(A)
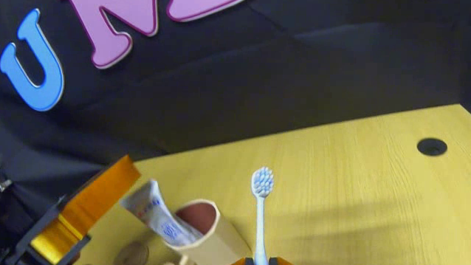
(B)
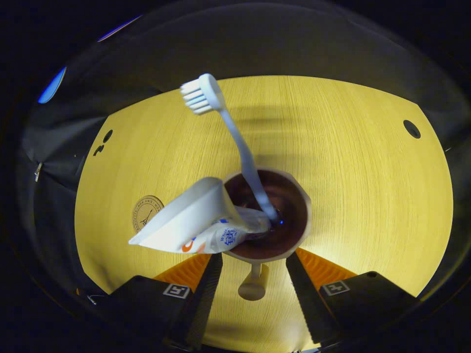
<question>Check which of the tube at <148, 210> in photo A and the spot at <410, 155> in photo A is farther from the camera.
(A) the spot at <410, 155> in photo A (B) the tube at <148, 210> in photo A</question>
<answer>(A) the spot at <410, 155> in photo A</answer>
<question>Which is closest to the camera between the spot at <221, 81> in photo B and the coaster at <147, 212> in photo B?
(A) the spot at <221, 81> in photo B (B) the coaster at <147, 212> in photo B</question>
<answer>(B) the coaster at <147, 212> in photo B</answer>
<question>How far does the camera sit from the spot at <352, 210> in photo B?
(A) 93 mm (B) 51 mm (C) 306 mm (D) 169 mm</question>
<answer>(D) 169 mm</answer>
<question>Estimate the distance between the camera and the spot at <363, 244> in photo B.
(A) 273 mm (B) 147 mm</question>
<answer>(B) 147 mm</answer>
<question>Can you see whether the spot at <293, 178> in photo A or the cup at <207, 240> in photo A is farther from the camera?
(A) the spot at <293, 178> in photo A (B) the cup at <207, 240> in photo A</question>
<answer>(A) the spot at <293, 178> in photo A</answer>
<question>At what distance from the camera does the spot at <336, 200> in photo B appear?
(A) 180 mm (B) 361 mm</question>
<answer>(A) 180 mm</answer>
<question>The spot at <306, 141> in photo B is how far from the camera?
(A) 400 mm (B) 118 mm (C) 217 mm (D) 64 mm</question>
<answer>(C) 217 mm</answer>
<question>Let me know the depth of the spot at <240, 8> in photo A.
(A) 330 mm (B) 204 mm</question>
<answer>(A) 330 mm</answer>
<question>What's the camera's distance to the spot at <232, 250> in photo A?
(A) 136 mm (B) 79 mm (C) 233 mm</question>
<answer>(C) 233 mm</answer>
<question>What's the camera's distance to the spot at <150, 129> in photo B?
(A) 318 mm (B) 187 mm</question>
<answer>(A) 318 mm</answer>
